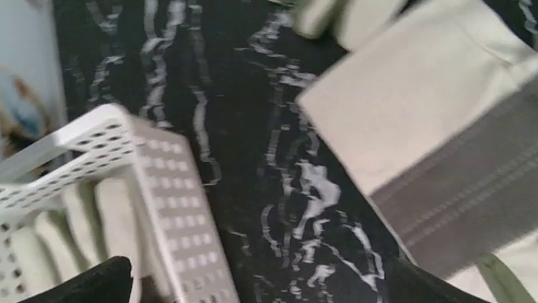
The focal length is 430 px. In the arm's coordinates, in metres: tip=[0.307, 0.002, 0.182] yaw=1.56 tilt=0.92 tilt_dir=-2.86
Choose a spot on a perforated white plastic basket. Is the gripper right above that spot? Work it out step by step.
Perforated white plastic basket: at (113, 141)
Going straight down, the gripper lands at: (346, 239)
Gap right in the picture ≈ -0.165 m
Gap up in the picture ≈ 0.073 m
Picture right, in the arm's axes = (cos(yaw), sin(yaw)) = (cos(1.56), sin(1.56)) = (0.011, 1.000)
Picture up, in the arm's axes = (-sin(yaw), cos(yaw)) = (-1.000, 0.011)
Move = gap right * picture right + gap up * picture up = -0.165 * (0.011, 1.000) + 0.073 * (-1.000, 0.011) = (-0.075, -0.164) m
Goal = tip + move = (0.307, 0.002) + (-0.075, -0.164) = (0.232, -0.162) m
Length of the move = sqrt((-0.075)^2 + (-0.164)^2) = 0.180 m
Lined up (within 0.02 m)? 0.180 >= 0.02, so no
